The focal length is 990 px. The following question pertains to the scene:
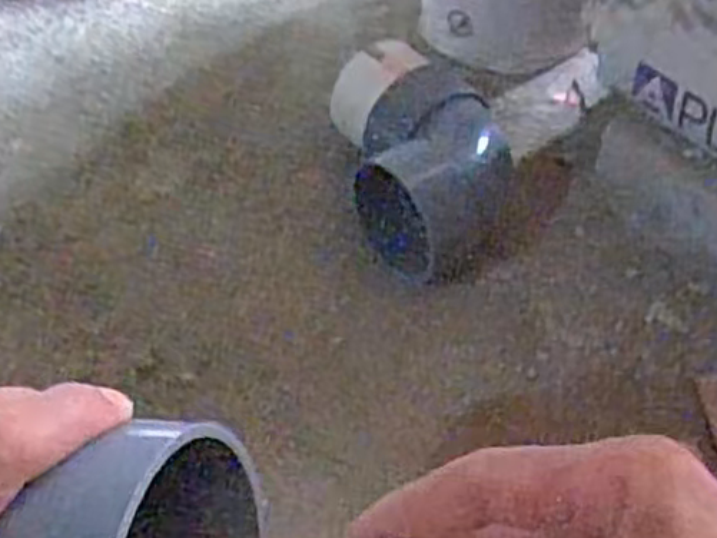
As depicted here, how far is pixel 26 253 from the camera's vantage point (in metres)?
0.76

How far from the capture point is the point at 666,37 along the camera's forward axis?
71.3 cm

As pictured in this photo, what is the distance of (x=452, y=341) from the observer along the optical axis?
710 mm

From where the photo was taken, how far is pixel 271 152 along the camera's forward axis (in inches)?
33.67

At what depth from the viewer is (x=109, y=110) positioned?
893mm

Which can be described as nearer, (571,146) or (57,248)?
(57,248)

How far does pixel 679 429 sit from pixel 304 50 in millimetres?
527

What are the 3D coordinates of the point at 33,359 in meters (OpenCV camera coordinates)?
(-0.221, 0.062, 0.687)

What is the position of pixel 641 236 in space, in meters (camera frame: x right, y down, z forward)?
(0.218, -0.025, 0.756)

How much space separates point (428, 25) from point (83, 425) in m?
0.78

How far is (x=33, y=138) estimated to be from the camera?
0.86 m

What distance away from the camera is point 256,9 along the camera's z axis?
3.379 ft

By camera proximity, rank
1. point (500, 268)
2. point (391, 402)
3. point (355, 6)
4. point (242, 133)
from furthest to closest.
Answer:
point (355, 6)
point (242, 133)
point (500, 268)
point (391, 402)

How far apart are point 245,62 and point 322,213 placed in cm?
23.4

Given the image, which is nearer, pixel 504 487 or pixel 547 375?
pixel 504 487

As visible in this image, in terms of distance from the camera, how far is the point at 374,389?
0.68 m

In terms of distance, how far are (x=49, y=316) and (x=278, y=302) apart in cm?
16.2

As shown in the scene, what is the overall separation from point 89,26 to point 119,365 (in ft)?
1.47

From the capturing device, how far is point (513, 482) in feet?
0.83

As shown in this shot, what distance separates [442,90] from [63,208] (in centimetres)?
31.3

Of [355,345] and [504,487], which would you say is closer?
[504,487]

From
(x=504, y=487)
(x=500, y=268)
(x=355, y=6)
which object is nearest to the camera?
(x=504, y=487)

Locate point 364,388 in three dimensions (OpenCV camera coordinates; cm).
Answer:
(0.4, 8.2, 67.6)
